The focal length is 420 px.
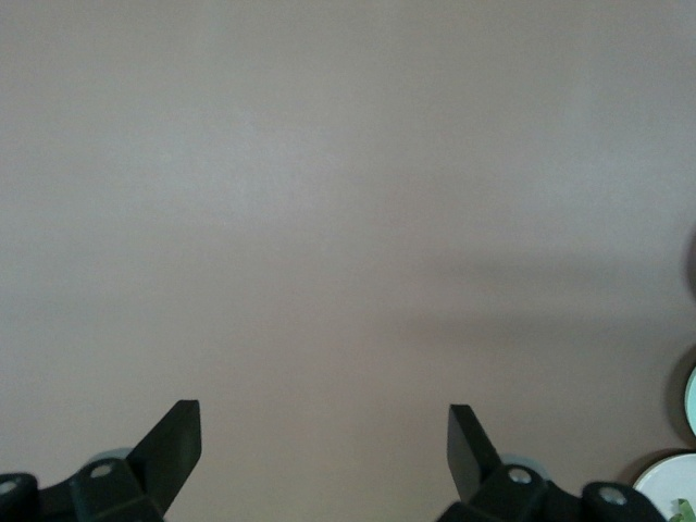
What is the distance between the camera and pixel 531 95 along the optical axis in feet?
1.88

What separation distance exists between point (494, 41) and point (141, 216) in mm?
555

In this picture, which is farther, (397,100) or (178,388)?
(178,388)

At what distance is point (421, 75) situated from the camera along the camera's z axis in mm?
576

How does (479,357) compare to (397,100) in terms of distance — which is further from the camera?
(479,357)

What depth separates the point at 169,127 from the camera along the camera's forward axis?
0.60 meters

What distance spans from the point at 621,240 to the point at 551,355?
18.9cm

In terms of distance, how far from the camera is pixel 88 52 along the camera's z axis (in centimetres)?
59.1

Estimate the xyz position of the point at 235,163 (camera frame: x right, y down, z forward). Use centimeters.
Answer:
(-16.6, -14.6, 60.2)

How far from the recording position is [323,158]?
0.60 meters

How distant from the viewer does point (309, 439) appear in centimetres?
65.0

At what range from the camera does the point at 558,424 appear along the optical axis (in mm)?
628

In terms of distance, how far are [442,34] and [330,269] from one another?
0.36 m

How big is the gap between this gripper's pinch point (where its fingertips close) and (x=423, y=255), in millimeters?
463

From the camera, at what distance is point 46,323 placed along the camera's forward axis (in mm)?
646

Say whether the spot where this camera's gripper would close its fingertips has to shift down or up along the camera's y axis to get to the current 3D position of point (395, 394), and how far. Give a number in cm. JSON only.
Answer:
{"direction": "down", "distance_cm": 13.1}

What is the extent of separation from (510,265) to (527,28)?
32.2 centimetres

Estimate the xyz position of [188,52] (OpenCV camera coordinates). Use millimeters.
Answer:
(-228, -298, 586)

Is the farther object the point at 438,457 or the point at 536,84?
the point at 438,457

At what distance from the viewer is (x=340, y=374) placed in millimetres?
634

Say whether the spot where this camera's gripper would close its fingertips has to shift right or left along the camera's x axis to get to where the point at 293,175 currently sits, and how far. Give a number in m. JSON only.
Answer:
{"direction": "left", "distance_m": 0.073}

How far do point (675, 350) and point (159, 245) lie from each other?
771 mm

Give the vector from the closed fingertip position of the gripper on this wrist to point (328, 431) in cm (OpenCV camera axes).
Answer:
(-2.4, 19.2, 48.2)

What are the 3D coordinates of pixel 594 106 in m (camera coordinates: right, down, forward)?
(0.332, -0.218, 0.570)

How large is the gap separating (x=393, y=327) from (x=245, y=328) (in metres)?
0.22
